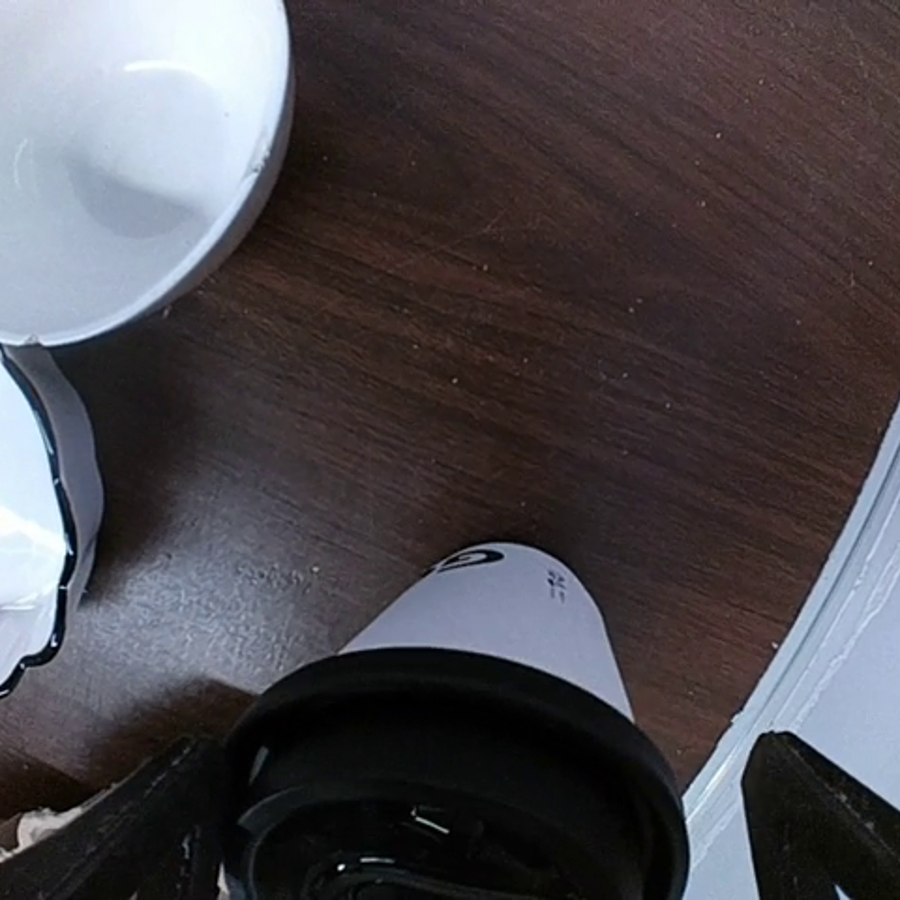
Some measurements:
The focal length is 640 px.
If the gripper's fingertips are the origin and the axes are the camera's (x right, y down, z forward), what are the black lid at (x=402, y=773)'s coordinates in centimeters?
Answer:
[-1.1, -1.1, -1.6]
